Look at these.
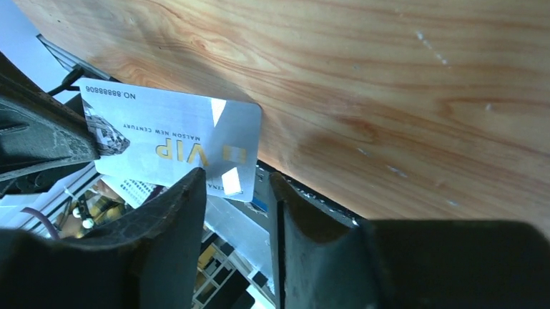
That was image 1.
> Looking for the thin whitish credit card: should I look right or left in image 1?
left
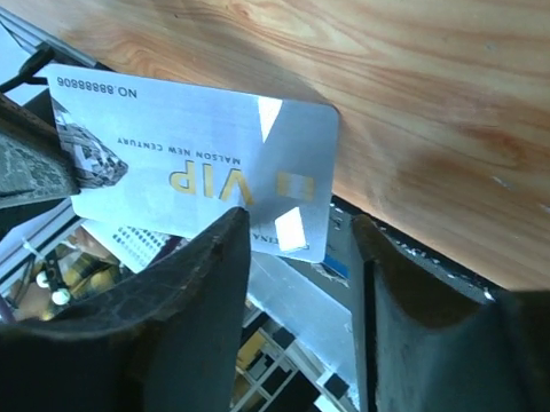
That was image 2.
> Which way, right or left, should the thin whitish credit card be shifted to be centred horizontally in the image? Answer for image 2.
right
